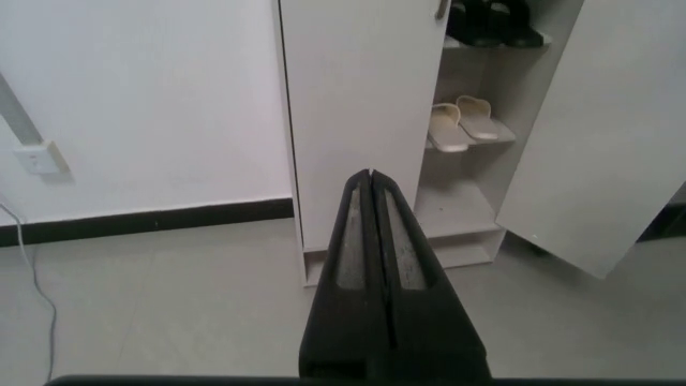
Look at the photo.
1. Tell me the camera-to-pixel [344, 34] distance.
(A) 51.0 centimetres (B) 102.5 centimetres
(A)
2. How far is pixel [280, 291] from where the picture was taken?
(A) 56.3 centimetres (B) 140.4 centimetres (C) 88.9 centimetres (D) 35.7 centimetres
(C)
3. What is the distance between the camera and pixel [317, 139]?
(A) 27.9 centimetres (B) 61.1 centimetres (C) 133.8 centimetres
(B)
